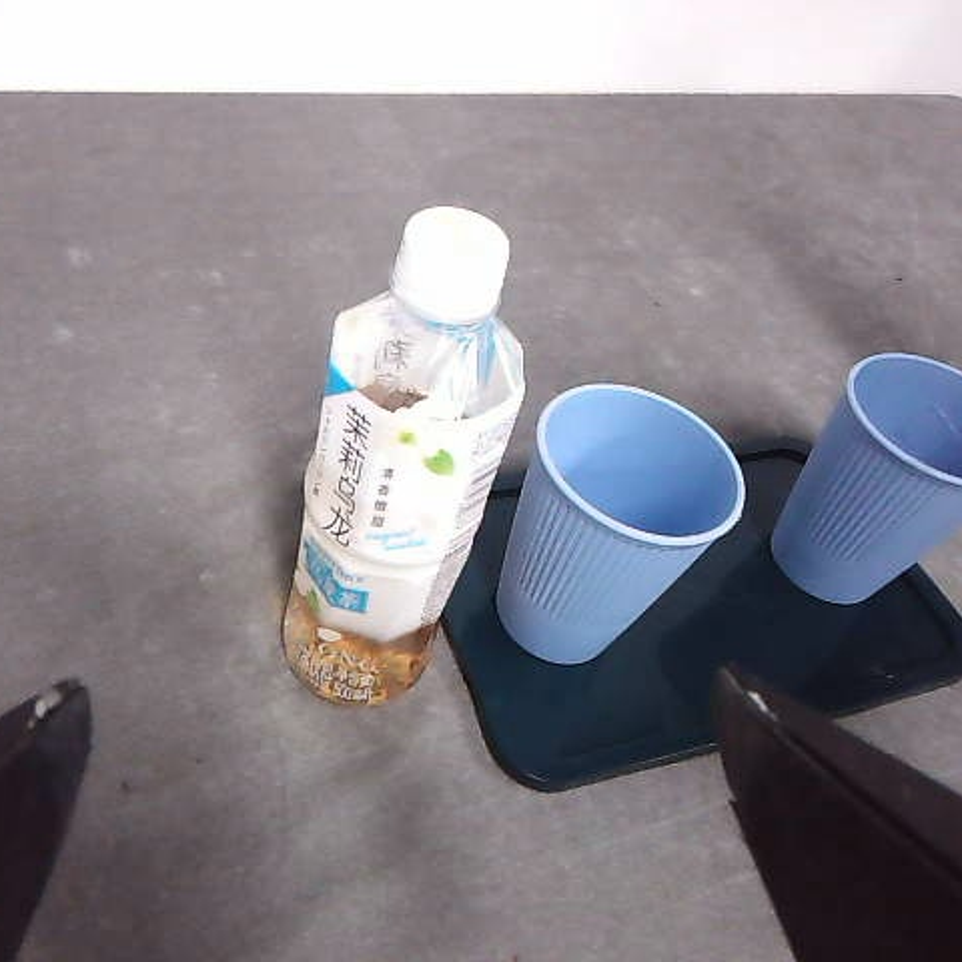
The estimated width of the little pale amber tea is 5.9 cm.
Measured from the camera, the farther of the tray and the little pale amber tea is the tray.
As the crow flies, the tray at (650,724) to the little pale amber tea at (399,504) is 18.3 cm.
